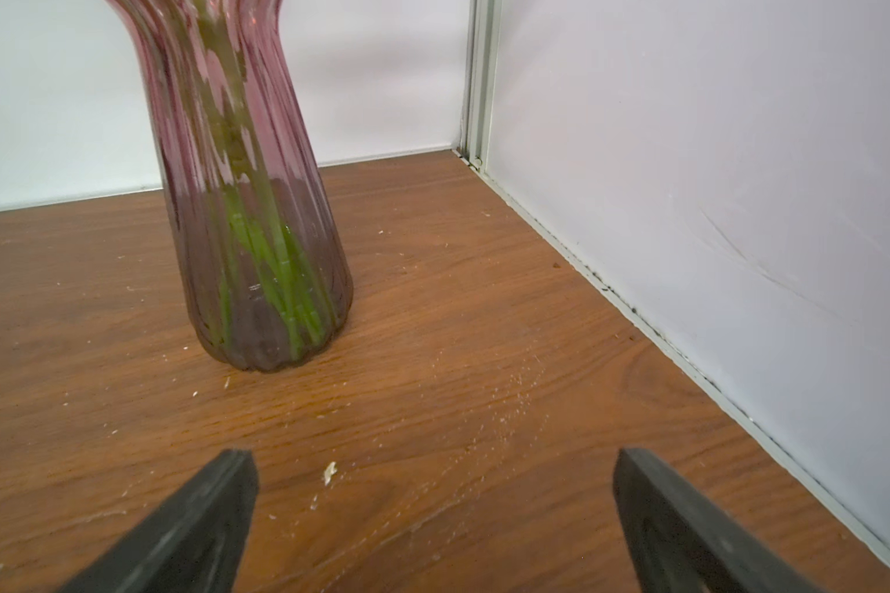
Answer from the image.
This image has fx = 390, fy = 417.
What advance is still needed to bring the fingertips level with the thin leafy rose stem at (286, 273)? Something like 0.131 m.
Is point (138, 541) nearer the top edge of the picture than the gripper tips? No.
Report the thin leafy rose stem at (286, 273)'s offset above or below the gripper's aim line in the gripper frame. It's 0.024 m down.
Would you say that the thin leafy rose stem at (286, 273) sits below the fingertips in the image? No.
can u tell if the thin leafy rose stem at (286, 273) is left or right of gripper Left, as far as I can tell.
